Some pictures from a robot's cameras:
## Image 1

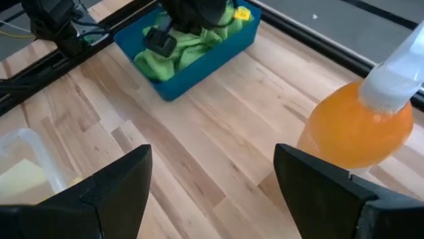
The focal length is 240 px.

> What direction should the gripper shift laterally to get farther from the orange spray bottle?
left
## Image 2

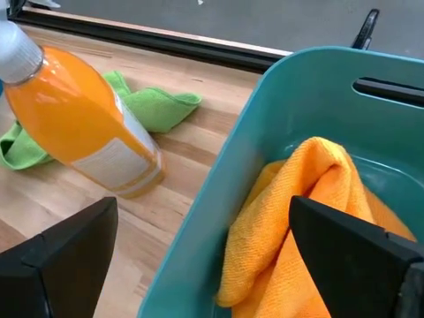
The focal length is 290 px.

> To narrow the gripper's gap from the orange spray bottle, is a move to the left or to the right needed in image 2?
left
